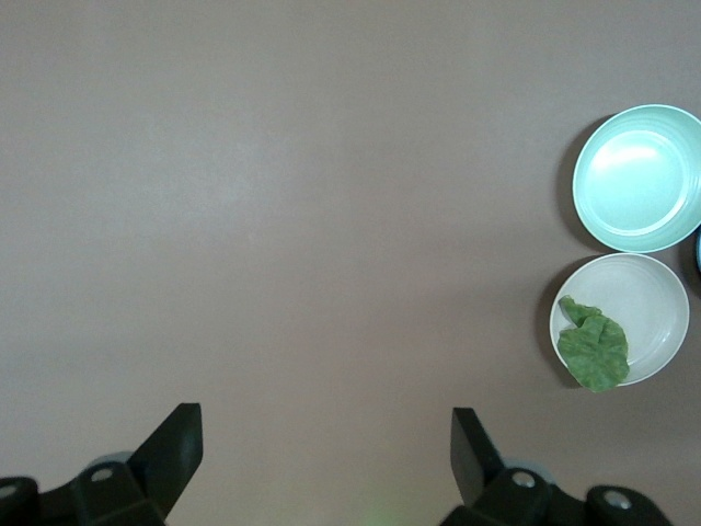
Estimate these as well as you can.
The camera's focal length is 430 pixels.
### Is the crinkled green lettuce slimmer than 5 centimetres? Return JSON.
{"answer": false}

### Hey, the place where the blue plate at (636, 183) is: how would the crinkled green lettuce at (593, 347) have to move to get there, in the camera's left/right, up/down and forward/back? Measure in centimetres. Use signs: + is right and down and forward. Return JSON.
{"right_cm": 4.7, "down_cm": -23.5, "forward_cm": -2.7}

